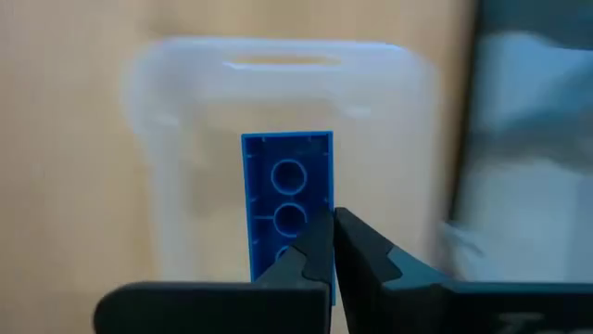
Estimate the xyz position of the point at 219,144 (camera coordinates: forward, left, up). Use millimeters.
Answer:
(202, 54, 17)

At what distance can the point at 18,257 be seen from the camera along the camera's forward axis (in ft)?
0.571

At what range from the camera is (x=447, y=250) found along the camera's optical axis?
0.258m

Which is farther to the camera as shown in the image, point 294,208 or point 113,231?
point 113,231

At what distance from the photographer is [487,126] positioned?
26.6cm

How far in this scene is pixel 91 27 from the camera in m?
0.173

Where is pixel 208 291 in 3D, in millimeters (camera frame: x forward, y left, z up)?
(35, 11, -14)

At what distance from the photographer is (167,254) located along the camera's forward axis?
199mm

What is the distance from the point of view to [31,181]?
172 mm

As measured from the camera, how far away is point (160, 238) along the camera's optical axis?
19.7 cm

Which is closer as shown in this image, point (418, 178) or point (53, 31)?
point (53, 31)

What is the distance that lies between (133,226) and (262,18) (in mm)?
162

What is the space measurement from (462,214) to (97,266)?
11.32 inches

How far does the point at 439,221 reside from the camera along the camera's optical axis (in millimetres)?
265

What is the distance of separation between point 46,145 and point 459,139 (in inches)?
11.91

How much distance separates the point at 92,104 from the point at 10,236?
0.089 m

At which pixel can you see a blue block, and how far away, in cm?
(288,200), 11.8 cm

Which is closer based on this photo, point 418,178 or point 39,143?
point 39,143
